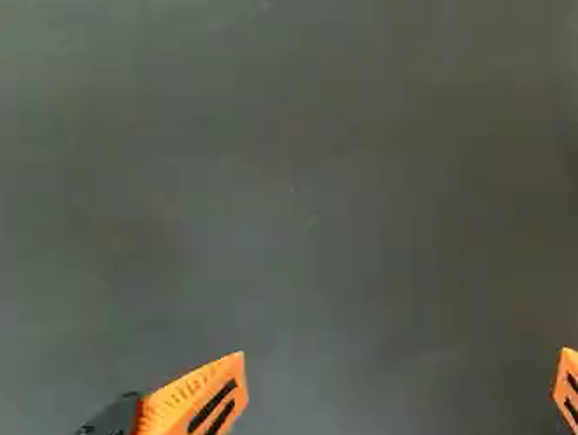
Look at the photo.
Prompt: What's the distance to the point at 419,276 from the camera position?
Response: roughly 31.0 centimeters

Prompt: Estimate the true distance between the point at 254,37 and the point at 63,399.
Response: roughly 22.2 centimeters

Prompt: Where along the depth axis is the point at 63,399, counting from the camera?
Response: roughly 26.1 centimeters

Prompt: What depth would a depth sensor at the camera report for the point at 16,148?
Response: roughly 20.6 centimeters

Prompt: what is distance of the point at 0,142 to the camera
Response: roughly 20.5 centimeters

